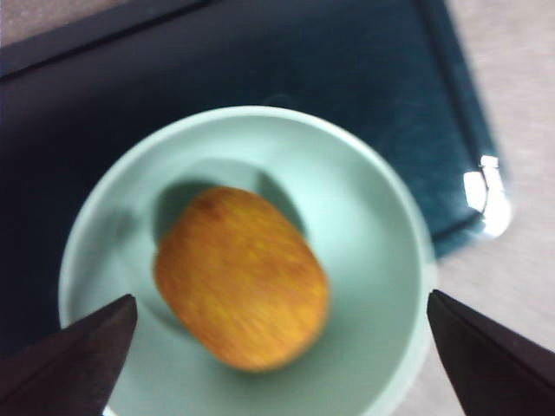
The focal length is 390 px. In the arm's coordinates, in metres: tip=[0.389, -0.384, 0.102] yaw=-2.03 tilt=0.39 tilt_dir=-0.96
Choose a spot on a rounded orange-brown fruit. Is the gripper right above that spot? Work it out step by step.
Rounded orange-brown fruit: pixel (240, 277)
Spot straight below the gripper: (276, 289)
Gap right in the picture ≈ -0.012 m
Gap up in the picture ≈ 0.004 m
Picture right, in the arm's axes = (cos(yaw), sin(yaw)) = (cos(-2.03), sin(-2.03)) = (-0.443, -0.896)
Picture up, in the arm's axes = (-sin(yaw), cos(yaw)) = (0.896, -0.443)
Move = gap right × picture right + gap up × picture up = -0.012 × (-0.443, -0.896) + 0.004 × (0.896, -0.443) = (0.009, 0.009) m
Target = tip + move = (0.389, -0.384) + (0.009, 0.009) = (0.398, -0.375) m
Distance to move = √(0.009² + 0.009²) = 0.013 m
Lined up (within 0.02 m)? 0.013 < 0.02, so yes
